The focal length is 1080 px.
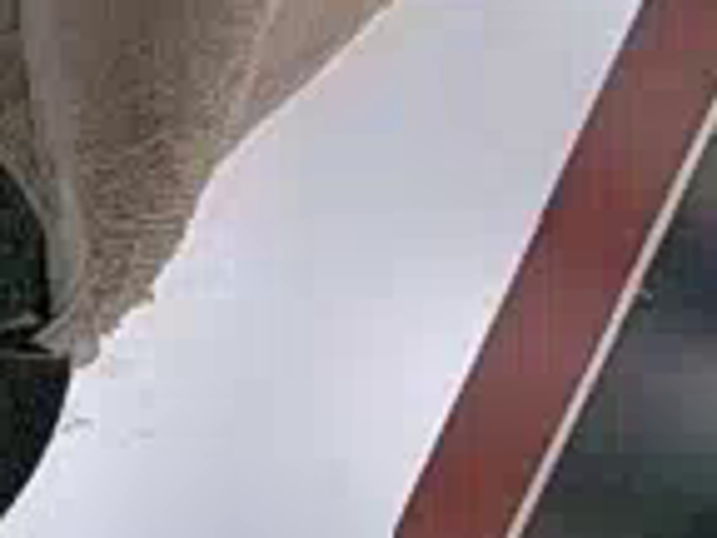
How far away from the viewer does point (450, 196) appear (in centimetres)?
63.0

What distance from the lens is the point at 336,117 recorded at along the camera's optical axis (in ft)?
1.724

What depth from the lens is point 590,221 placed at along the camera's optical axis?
9.076ft

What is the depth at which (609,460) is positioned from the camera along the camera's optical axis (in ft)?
12.171

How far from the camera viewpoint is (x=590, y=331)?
10.097 feet

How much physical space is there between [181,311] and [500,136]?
243mm

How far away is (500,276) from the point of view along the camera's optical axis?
71.3 cm

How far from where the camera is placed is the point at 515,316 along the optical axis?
2.656m

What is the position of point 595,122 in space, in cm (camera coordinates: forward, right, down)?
(257.3, 56.8, -34.8)

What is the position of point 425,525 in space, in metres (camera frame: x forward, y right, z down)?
(2.739, 0.176, 0.660)

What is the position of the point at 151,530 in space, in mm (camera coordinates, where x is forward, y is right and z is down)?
(534, -101, 130)

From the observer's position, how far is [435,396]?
2.318 ft

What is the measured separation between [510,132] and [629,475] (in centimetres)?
357.0

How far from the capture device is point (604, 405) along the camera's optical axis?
3.433 meters

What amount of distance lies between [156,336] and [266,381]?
0.290ft
